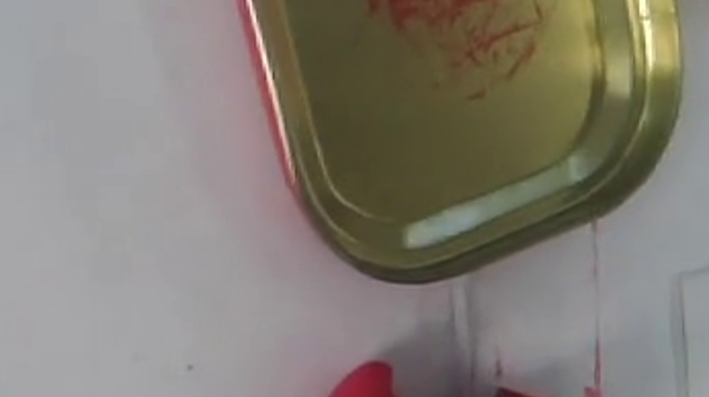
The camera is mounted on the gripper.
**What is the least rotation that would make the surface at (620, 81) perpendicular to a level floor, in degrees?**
49

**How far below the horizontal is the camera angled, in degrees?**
59

